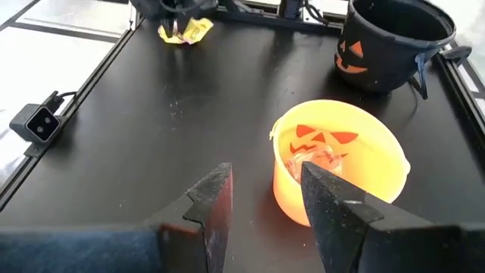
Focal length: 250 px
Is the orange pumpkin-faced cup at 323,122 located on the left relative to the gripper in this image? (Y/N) N
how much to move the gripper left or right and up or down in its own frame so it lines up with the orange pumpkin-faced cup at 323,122 You'd move 4.0 in right and 1.8 in down.
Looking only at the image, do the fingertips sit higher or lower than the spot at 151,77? The fingertips are lower in the image.
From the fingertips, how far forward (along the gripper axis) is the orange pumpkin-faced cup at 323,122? 8.9 in ahead.
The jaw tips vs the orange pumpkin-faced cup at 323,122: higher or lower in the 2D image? In the 2D image, the jaw tips appear lower than the orange pumpkin-faced cup at 323,122.
